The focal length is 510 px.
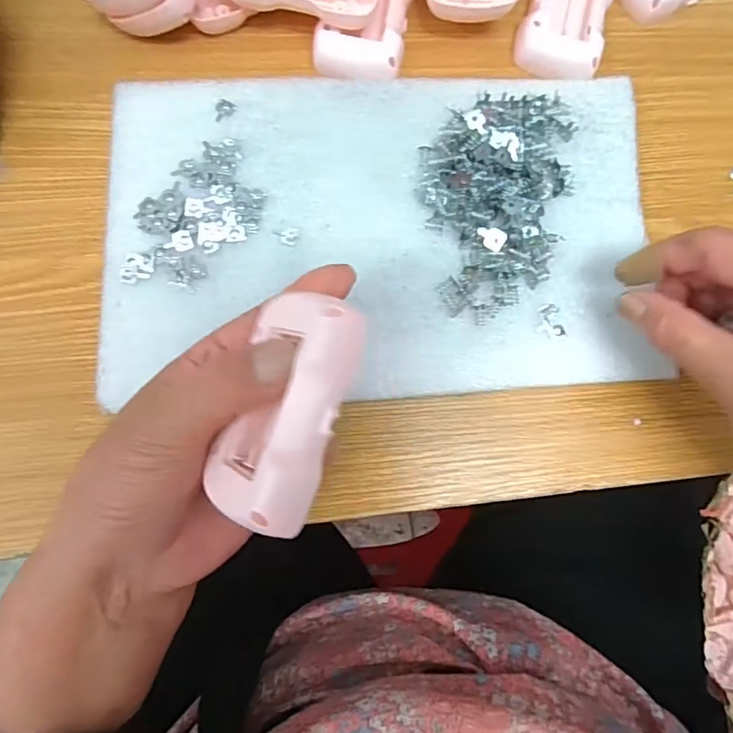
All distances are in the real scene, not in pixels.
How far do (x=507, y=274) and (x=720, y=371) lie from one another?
11.1cm

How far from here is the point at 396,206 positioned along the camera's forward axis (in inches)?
11.17

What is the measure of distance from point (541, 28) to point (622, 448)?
253mm

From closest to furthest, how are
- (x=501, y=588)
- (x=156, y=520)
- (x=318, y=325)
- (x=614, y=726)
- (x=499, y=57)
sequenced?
1. (x=318, y=325)
2. (x=156, y=520)
3. (x=614, y=726)
4. (x=499, y=57)
5. (x=501, y=588)

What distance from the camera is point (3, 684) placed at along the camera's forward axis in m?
0.22

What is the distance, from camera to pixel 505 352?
27.6 centimetres

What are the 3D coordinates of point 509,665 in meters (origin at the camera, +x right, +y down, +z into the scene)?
(0.086, 0.175, 0.309)

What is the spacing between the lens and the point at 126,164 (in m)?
0.28

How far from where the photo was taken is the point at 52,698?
0.21m

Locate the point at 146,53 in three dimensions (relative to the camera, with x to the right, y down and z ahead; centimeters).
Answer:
(-12.9, -18.6, 29.7)

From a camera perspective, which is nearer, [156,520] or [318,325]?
[318,325]

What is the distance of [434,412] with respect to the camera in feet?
0.92

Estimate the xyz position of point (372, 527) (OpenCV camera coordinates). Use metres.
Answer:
(0.016, 0.312, 1.025)

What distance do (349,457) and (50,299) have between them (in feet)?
0.59

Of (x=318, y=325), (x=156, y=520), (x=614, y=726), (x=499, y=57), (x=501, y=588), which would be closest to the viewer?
(x=318, y=325)

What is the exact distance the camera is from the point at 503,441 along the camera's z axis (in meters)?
0.28

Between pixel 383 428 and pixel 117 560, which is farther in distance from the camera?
pixel 383 428

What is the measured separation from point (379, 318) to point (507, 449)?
0.326 ft

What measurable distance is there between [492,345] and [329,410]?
13.1 cm

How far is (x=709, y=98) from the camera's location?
309 millimetres

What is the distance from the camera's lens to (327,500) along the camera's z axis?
269 millimetres

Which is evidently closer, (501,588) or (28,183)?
(28,183)

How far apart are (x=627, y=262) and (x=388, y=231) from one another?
0.414 ft
